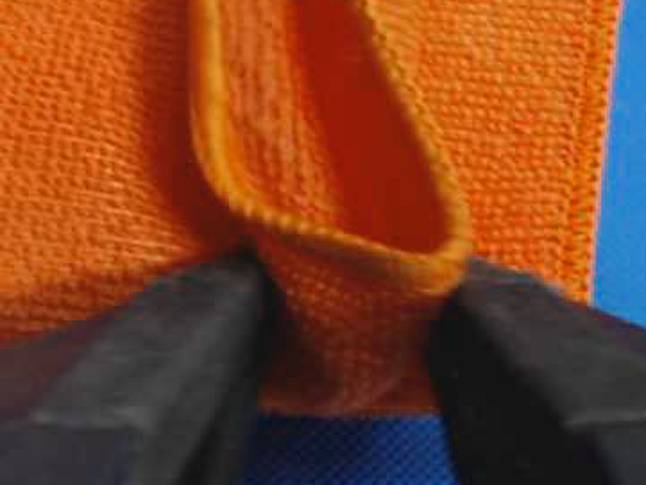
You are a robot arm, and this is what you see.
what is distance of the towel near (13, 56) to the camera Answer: 160 millimeters, roughly.
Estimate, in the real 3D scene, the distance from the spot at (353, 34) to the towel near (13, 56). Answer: I get 48 millimeters.
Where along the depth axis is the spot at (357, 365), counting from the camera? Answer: 146 millimeters or so.
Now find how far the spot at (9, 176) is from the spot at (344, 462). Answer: The distance is about 60 millimeters.
